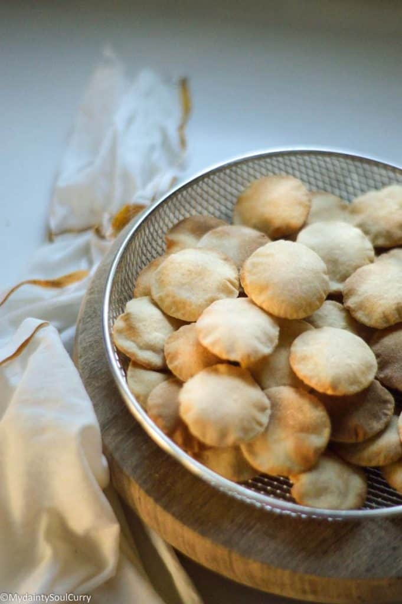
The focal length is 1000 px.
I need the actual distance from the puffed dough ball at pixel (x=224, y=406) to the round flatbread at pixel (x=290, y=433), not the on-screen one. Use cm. 3.7
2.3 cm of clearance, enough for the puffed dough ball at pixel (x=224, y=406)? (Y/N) N
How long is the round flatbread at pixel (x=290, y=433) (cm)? 4.5
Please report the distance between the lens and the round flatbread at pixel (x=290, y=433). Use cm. 49.9
